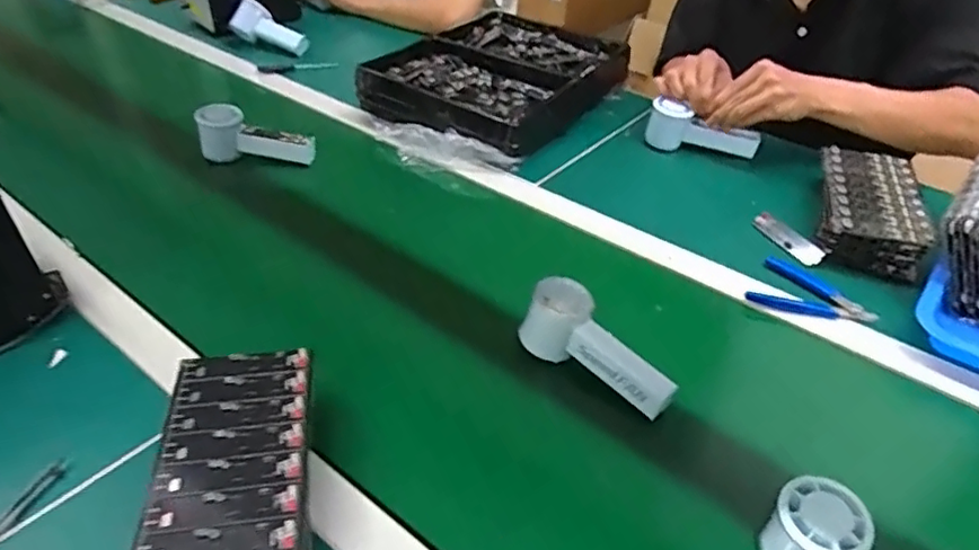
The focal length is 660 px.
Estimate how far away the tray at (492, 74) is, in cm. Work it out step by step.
Opposite edges: (357, 96), (629, 50)
True size across the line of sight: about 43.4 cm
Size in pixels = sqrt((629 - 357)^2 + (96 - 50)^2) = 276 px
Distance from the camera = focal length * true size / size in pixels = 660 * 43.4 / 276 = 103.8 cm
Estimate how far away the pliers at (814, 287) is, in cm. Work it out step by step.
Opposite edges: (744, 294), (878, 318)
True size across the line of sight: about 13.7 cm
Size in pixels = sqrt((878 - 744)^2 + (318 - 294)^2) = 136 px
Distance from the camera = focal length * true size / size in pixels = 660 * 13.7 / 136 = 66.5 cm
